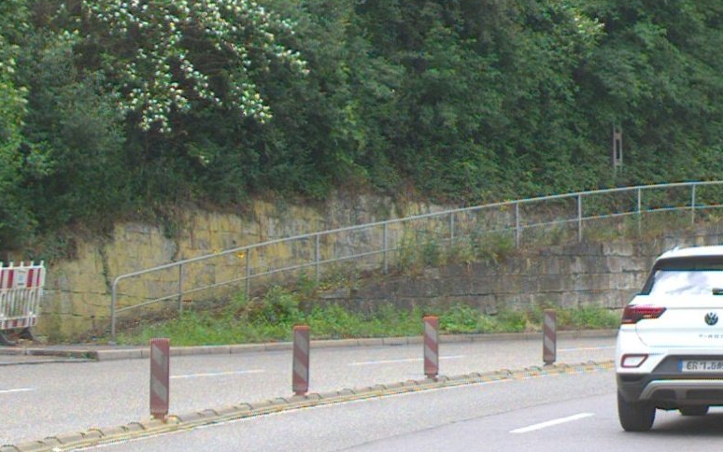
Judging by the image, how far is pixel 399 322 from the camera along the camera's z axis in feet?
157

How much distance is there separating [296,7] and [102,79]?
485cm

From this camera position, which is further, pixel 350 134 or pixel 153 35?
pixel 350 134

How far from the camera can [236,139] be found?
48.2 m

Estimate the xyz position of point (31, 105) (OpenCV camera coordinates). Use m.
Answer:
(-4.31, -1.55, 42.11)

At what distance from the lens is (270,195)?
4966cm

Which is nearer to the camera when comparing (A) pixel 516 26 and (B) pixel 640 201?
(A) pixel 516 26

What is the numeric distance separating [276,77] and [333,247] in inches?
151

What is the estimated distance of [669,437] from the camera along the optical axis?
26.0m

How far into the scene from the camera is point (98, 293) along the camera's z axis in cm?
4529

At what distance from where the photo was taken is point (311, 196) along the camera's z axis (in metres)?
50.6

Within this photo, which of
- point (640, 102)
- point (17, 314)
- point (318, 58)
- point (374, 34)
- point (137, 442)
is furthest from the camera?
point (640, 102)

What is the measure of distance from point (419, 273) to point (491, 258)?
1.87 m

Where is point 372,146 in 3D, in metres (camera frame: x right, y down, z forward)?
(0.17, -1.27, 51.26)

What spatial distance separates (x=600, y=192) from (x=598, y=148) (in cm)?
80

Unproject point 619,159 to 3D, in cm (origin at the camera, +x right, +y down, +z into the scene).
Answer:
(473, -121, 5851)

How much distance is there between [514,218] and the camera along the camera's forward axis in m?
55.3

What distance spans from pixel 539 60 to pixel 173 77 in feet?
36.2

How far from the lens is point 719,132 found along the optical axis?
61535mm

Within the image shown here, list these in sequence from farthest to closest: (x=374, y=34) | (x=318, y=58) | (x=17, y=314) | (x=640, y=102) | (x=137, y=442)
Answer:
(x=640, y=102), (x=374, y=34), (x=318, y=58), (x=17, y=314), (x=137, y=442)

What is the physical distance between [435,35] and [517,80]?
2.42 m

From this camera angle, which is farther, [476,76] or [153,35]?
[476,76]

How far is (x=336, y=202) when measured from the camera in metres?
51.1
